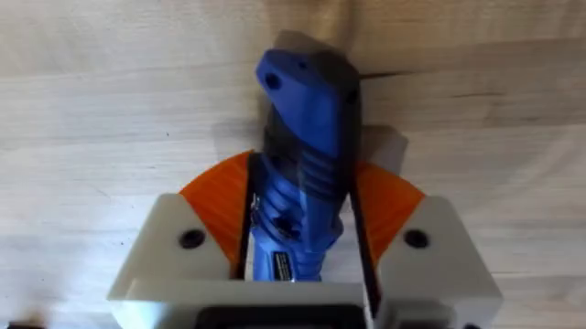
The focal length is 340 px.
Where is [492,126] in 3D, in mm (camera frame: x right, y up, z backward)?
(103, 18, -177)

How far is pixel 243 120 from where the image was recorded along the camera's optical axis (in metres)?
0.187

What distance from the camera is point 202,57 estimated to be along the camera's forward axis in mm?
165

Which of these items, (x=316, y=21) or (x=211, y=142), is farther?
(x=211, y=142)

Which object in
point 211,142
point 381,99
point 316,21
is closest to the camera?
point 316,21

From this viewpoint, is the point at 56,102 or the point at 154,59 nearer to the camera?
the point at 154,59

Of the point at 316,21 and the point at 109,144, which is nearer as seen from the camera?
the point at 316,21

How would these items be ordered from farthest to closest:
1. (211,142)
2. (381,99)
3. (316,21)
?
(211,142)
(381,99)
(316,21)

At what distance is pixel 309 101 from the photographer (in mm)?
160

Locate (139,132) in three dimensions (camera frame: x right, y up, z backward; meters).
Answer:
(-0.093, 0.016, -0.199)

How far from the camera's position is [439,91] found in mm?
166

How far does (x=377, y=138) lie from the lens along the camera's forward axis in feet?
0.614

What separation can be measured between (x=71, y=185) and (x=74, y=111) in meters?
0.069

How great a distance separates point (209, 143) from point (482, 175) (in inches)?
6.43

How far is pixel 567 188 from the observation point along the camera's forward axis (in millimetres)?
200

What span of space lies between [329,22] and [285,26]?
2.0 cm

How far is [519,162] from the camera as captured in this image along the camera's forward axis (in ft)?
0.624

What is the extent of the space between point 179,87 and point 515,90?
0.168 meters

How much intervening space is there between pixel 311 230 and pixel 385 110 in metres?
0.077

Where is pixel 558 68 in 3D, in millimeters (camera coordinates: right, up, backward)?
(120, 42, -154)

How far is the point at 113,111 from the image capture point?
190mm

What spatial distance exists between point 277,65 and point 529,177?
0.527 ft

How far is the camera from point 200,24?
0.154m
